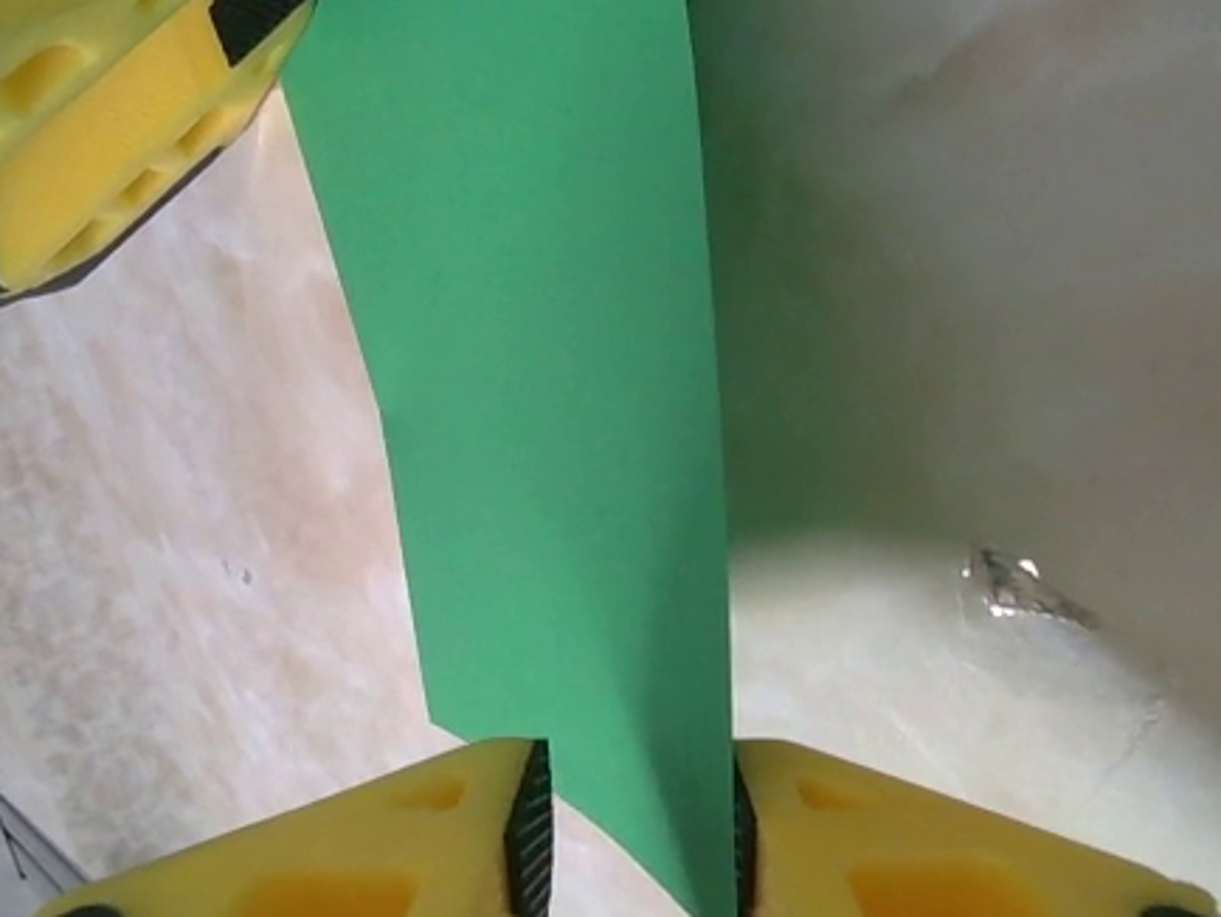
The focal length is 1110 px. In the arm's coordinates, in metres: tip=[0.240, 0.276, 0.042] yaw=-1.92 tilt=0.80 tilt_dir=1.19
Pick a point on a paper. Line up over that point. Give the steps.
Paper: at (530, 248)
Spot straight below the gripper: (862, 621)
Offset right in the picture ≈ -0.044 m
Offset up in the picture ≈ 0.032 m
Picture right, in the arm's axes = (cos(yaw), sin(yaw)) = (cos(-1.92), sin(-1.92)) = (-0.342, -0.940)
Picture up, in the arm's axes = (-sin(yaw), cos(yaw)) = (0.940, -0.342)
Move = offset right × picture right + offset up × picture up = -0.044 × (-0.342, -0.940) + 0.032 × (0.940, -0.342) = (0.045, 0.030) m
New position = tip + move = (0.240, 0.276) + (0.045, 0.030) = (0.285, 0.306) m
Length of the move = √(0.045² + 0.030²) = 0.054 m
Lined up to begin with (within 0.02 m)? 0.054 ≥ 0.02, so no
